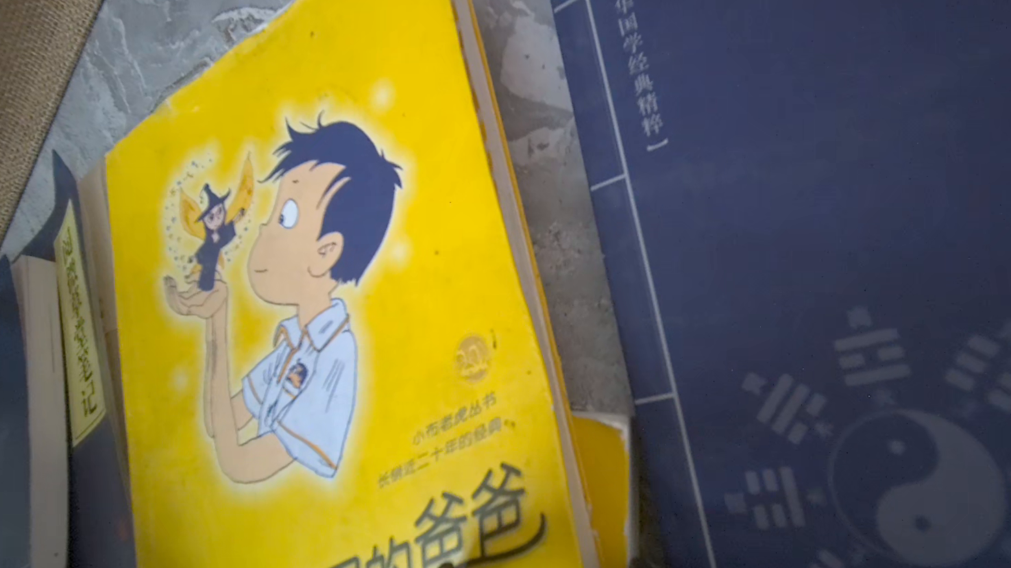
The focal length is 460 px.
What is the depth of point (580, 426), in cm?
9.9
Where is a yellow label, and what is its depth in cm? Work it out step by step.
Pixel: (86, 405)
Edge pixels: (66, 210), (89, 433)
Apparent size = sqrt((89 - 66)**2 + (433 - 210)**2) = 224 px
True size ~ 9.4 cm
Distance = focal length * true size / apparent size = 460 * 9.4 / 224 = 19.3 cm
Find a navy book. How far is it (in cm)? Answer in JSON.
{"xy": [927, 351], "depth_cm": 8.2}
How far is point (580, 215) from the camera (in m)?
0.129
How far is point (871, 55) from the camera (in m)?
0.090
